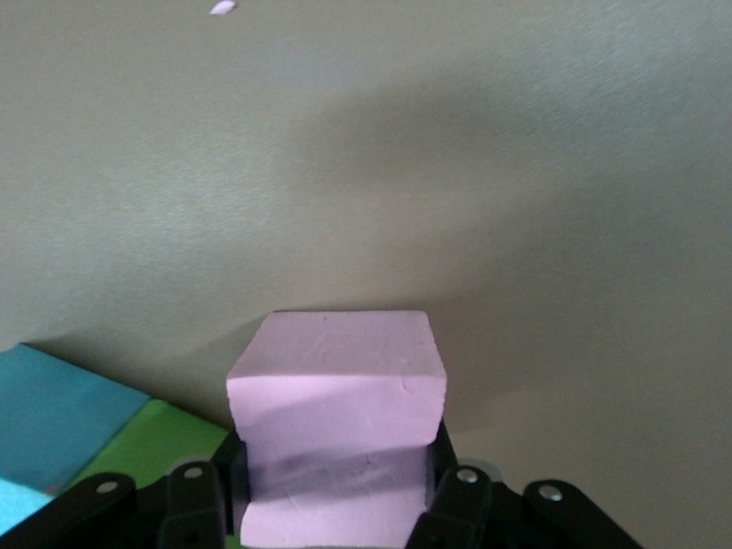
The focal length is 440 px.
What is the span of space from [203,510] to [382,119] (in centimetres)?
13.7

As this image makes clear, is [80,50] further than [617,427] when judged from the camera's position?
No

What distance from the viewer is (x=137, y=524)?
10.2 centimetres

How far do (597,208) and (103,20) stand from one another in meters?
0.197

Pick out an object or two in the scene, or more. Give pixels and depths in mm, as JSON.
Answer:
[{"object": "pink block", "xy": [334, 429], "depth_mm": 129}]

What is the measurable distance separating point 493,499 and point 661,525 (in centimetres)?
16.0

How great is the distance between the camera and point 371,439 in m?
0.129

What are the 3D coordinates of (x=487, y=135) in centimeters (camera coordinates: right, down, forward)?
(4.5, -5.4, 16.7)

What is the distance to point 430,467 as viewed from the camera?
12.7cm

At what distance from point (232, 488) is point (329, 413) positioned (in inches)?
1.33

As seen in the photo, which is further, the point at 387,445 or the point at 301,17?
the point at 301,17

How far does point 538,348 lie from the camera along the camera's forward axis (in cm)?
18.7

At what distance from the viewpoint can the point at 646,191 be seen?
0.565ft

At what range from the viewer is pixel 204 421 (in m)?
0.192

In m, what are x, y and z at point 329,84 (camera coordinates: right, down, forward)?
(-0.015, -0.072, 0.162)

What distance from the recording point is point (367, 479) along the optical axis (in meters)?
0.132

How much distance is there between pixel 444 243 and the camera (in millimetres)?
177
